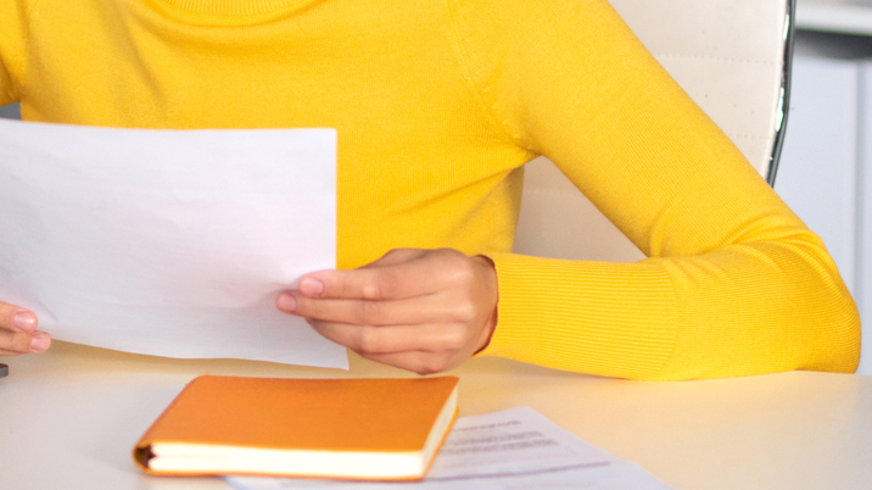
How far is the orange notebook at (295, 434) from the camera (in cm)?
400.2
